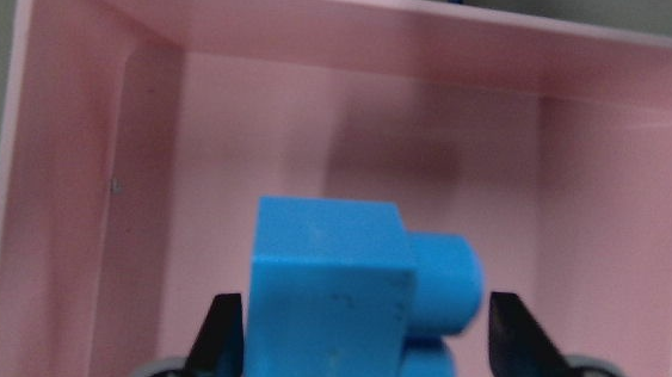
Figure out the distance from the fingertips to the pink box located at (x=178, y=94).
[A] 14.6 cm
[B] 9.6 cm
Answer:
[A] 14.6 cm
